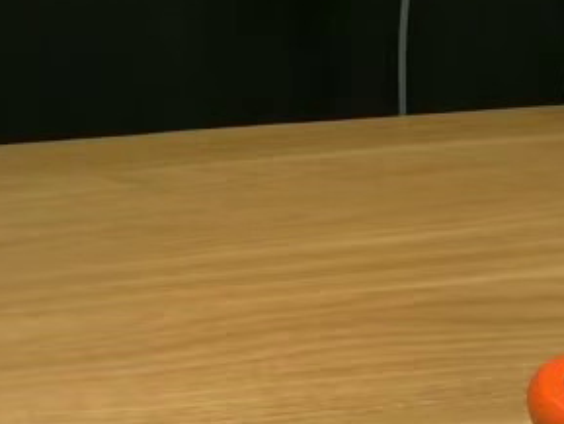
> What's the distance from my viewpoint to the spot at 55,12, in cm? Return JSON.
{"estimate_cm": 66.4}
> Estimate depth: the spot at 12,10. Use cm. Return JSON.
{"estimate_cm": 66.2}
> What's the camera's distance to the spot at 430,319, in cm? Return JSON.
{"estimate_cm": 37.2}
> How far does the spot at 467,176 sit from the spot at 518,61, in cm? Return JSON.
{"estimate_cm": 23.3}
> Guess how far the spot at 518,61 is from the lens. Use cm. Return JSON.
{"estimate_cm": 69.5}
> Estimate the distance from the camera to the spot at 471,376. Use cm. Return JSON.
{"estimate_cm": 33.3}
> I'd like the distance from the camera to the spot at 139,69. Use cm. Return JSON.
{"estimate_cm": 69.0}
